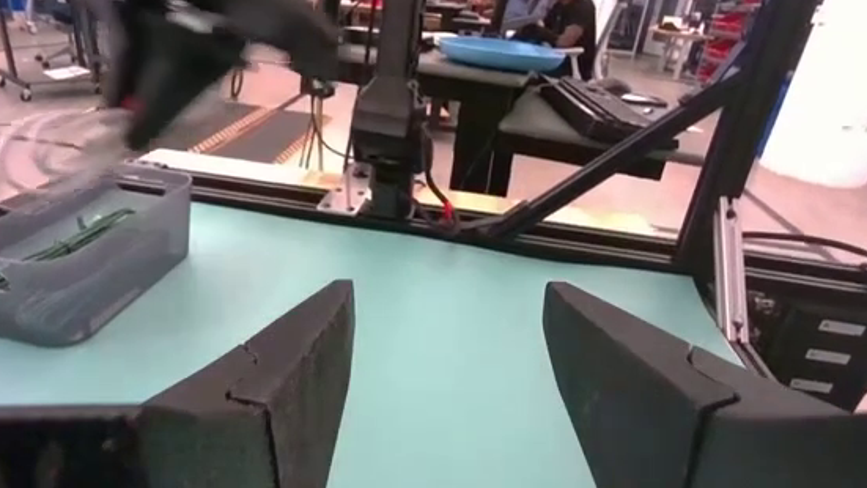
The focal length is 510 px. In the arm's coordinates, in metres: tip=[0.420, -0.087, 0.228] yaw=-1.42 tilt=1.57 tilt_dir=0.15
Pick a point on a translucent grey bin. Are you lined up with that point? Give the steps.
Translucent grey bin: pixel (60, 296)
Going straight down, the gripper lands: below the picture
Error right in the picture: about -0.268 m
Error up in the picture: about 0.266 m
Picture right, in the arm's axes = (cos(yaw), sin(yaw)) = (cos(-1.42), sin(-1.42)) = (0.150, -0.989)
Picture up, in the arm's axes = (-sin(yaw), cos(yaw)) = (0.989, 0.150)
Move = error right * picture right + error up * picture up = -0.268 * (0.150, -0.989) + 0.266 * (0.989, 0.150) = (0.223, 0.305) m
Goal = tip + move = (0.420, -0.087) + (0.223, 0.305) = (0.643, 0.218) m
Distance to move = sqrt(0.223^2 + 0.305^2) = 0.378 m
Lined up (within 0.02 m)? 0.378 >= 0.02, so no
